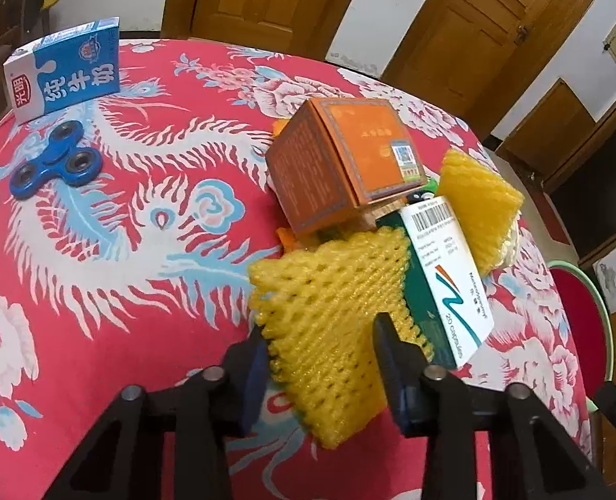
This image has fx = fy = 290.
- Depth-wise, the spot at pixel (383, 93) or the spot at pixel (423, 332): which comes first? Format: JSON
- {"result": "spot at pixel (423, 332)"}
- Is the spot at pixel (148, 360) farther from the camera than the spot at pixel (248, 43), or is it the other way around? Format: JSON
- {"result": "spot at pixel (248, 43)"}
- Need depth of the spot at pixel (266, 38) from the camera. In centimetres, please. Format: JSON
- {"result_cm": 142.6}
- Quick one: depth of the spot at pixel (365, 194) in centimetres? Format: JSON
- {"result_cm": 9.2}
